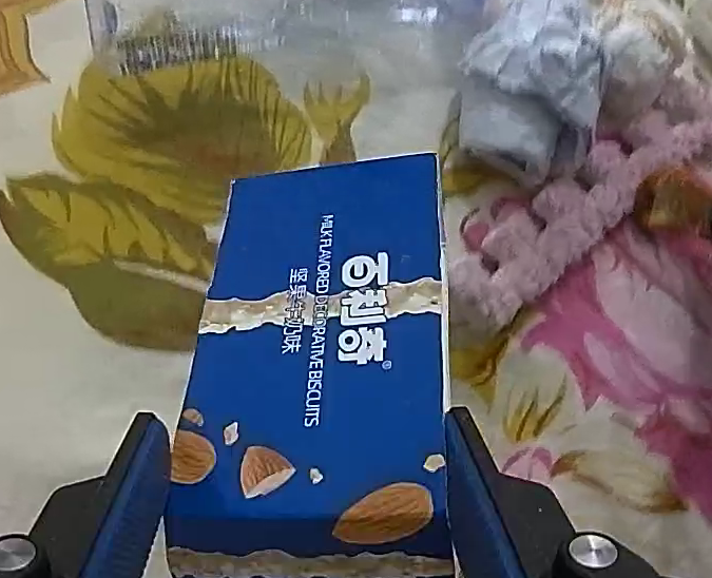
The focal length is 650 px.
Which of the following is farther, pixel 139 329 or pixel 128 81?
pixel 128 81

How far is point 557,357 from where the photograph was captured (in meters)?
0.217

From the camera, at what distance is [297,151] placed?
23.4 cm

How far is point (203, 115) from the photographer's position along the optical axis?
9.27 inches

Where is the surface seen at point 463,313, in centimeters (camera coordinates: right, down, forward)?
(3.6, 0.8, 21.7)

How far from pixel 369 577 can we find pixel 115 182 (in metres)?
0.168

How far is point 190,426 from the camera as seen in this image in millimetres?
125

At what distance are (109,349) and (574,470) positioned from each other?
0.520 feet

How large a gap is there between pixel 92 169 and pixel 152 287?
0.179 ft

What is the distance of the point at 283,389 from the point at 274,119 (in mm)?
139

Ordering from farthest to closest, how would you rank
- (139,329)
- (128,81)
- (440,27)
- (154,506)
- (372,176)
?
(440,27) > (128,81) > (139,329) > (372,176) > (154,506)

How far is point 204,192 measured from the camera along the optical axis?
22.3 cm

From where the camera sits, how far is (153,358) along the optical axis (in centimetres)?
20.0

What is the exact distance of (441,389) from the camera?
121 mm

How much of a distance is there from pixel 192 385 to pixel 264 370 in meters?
0.016

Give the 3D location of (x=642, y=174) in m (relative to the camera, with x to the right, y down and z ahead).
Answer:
(0.114, -0.044, 0.236)

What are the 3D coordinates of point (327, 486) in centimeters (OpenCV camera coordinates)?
(-0.5, 3.6, 11.3)

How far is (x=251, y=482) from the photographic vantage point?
0.381 feet

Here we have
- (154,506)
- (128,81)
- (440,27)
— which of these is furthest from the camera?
(440,27)

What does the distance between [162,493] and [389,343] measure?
0.052 metres

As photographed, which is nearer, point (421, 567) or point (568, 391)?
point (421, 567)

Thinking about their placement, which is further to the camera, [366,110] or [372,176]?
[366,110]

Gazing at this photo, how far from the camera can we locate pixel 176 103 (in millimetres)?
236
